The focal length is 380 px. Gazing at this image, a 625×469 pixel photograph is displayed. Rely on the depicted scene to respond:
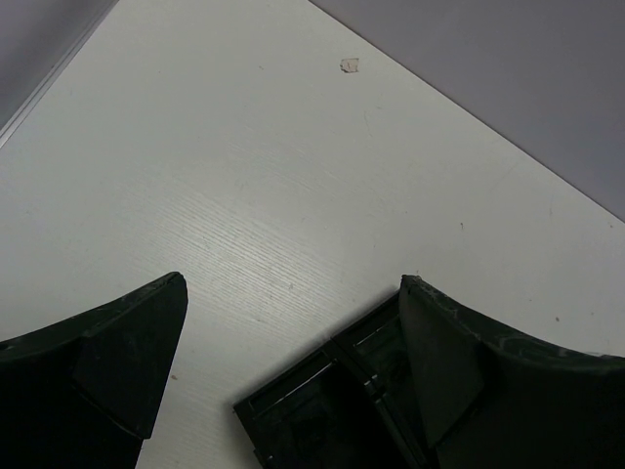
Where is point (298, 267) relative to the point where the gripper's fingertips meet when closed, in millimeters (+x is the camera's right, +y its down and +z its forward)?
(-2, 17, 295)

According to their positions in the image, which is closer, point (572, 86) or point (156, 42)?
point (156, 42)

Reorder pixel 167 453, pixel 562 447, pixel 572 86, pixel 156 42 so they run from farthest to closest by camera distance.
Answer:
pixel 572 86, pixel 156 42, pixel 167 453, pixel 562 447

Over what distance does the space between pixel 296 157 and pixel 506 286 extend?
34.4 centimetres

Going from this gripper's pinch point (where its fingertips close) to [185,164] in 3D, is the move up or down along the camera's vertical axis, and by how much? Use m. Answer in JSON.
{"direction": "up", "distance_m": 0.098}

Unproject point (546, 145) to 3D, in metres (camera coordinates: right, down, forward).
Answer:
(0.359, -0.138, 0.564)

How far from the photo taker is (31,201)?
0.370 m

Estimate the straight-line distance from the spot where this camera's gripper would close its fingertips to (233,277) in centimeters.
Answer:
28.1

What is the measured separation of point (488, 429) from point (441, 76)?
552 millimetres

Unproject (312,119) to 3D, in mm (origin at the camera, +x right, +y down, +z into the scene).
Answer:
(10, -149, 483)

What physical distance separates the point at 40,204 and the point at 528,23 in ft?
1.820

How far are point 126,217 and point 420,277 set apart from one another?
0.355 m

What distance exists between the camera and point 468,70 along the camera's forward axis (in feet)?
1.670

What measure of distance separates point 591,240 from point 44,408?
736mm

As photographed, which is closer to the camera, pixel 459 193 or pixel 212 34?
pixel 212 34

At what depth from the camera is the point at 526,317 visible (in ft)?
1.765

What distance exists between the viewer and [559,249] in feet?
1.901

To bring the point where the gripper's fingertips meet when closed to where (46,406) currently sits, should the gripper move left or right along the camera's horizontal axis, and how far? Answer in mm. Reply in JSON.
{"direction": "left", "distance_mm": 43}

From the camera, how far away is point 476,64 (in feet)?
1.631

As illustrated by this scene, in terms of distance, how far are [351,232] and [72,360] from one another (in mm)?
411

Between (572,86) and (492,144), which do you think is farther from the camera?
(492,144)

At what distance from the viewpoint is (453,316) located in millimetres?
99

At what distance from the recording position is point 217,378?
39.6 centimetres

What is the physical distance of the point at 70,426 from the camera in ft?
0.253

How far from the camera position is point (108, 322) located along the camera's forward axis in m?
0.093

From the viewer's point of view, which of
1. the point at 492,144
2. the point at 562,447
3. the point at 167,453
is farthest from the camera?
the point at 492,144

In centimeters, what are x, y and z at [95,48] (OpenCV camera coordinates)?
(-22.9, -20.7, 41.4)
